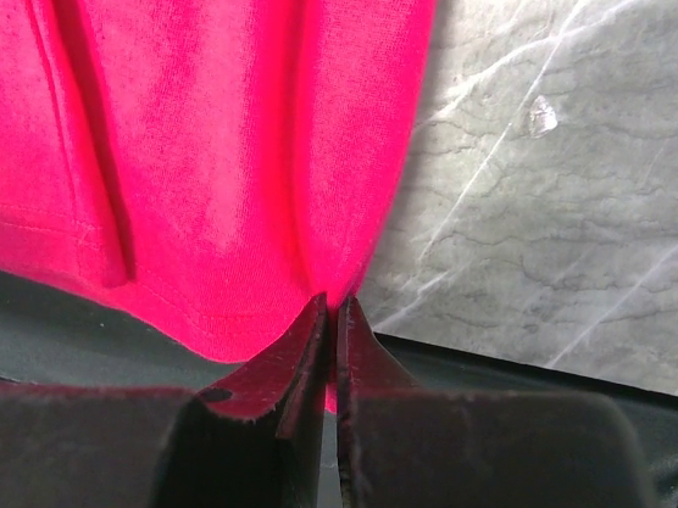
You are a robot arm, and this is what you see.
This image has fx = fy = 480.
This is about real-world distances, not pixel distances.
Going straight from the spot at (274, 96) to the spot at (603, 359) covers 117 mm.
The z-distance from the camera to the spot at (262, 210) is 132 mm.
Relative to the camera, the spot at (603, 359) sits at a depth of 135 mm.
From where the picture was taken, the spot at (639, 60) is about 97 mm away.
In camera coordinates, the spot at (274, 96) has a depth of 121 mm.
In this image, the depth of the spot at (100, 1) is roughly 122 mm.
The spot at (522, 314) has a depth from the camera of 135 mm.
